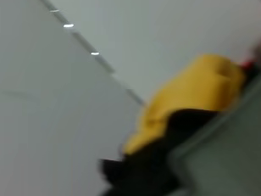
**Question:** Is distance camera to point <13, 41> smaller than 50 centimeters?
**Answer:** No.

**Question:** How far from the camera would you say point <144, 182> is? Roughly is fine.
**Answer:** 57 centimeters.

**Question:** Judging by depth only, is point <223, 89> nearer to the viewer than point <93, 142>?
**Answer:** Yes.

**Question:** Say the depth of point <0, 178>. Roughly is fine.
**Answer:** 84 centimeters.

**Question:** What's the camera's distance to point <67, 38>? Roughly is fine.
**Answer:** 96 centimeters.

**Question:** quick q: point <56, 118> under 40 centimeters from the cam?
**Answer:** No.

